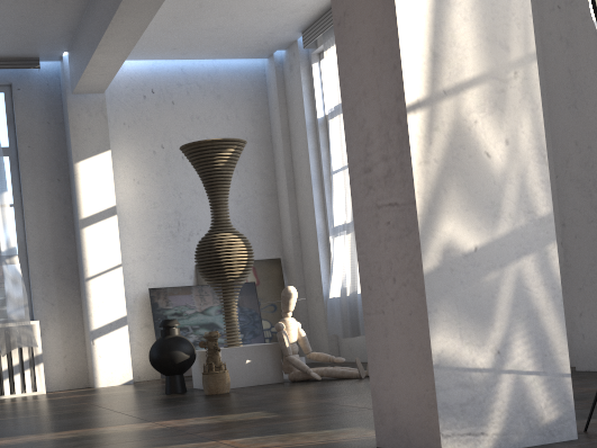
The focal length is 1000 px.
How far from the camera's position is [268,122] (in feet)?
43.2

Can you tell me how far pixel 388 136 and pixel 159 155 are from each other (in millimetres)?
8967

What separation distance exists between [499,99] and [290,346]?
546 centimetres

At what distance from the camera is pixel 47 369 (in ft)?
38.6

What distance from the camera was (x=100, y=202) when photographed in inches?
467

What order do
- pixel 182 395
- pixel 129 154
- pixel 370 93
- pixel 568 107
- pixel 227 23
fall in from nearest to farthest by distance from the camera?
pixel 370 93, pixel 568 107, pixel 182 395, pixel 227 23, pixel 129 154

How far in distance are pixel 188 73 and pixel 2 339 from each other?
4.21 meters

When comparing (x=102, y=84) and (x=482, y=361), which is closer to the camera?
(x=482, y=361)

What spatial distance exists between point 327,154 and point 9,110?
153 inches

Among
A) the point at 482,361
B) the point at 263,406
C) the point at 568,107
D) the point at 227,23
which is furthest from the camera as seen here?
the point at 227,23

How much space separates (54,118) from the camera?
480 inches

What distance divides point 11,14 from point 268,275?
4.58 meters

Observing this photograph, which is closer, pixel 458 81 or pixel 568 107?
pixel 458 81

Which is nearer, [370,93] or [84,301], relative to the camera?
[370,93]

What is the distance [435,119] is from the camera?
3.78 metres

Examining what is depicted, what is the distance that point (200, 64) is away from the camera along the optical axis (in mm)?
12936

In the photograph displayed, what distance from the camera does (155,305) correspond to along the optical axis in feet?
39.9

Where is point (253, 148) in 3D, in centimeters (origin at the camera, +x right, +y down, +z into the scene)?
(-59, -98, 1304)

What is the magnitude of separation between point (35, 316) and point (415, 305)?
8848 mm

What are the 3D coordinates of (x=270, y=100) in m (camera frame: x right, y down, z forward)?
(-0.37, -1.60, 13.13)

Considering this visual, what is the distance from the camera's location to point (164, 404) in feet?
25.5

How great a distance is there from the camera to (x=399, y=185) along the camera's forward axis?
382cm

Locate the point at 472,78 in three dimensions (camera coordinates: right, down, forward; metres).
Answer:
(0.66, -0.55, 3.86)
